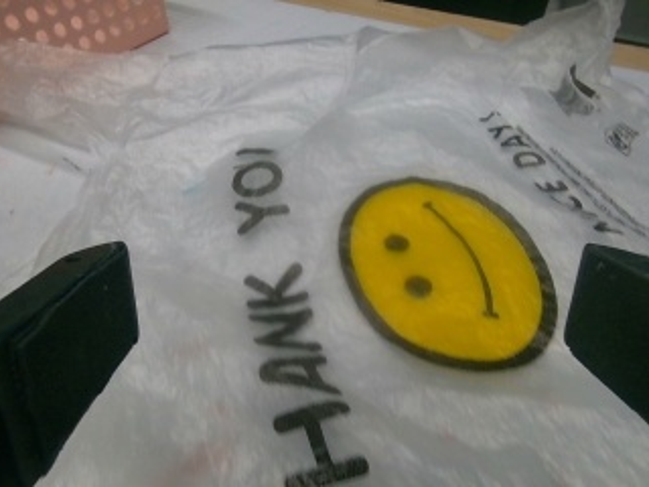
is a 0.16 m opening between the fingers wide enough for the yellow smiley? yes
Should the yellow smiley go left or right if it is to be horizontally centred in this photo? left
